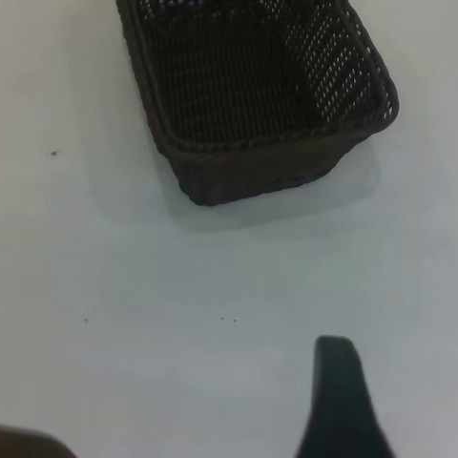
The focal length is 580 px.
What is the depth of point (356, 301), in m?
0.476
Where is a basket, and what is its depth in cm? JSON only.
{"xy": [260, 90], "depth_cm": 58.6}
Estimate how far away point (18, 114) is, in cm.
56.9
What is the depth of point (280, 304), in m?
0.473
